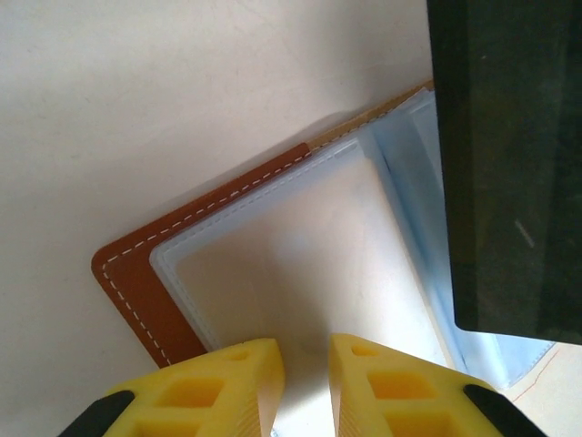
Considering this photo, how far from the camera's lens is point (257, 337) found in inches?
3.67

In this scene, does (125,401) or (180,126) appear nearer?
(125,401)

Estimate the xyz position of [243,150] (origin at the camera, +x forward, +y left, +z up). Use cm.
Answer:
(8.7, 1.2, 1.6)

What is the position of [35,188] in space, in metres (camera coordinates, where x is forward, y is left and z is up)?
(0.073, 0.053, 0.006)

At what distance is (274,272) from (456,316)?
50 mm

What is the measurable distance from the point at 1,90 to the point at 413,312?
112 mm

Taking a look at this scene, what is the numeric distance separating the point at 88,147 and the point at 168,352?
52 mm

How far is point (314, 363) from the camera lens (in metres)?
0.100

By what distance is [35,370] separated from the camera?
0.264 ft

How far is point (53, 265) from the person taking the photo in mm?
77

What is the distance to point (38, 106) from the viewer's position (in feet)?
0.231

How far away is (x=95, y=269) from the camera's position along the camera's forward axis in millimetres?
80

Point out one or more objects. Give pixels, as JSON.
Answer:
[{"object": "black credit card", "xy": [508, 164]}, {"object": "whitish clear sleeve", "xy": [300, 246]}]

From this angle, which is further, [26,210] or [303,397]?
[303,397]

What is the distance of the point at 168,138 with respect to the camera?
3.15 inches

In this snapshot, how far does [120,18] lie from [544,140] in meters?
0.085

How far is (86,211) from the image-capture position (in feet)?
0.254

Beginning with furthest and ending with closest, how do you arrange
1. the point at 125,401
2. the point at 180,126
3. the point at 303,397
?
the point at 303,397, the point at 180,126, the point at 125,401
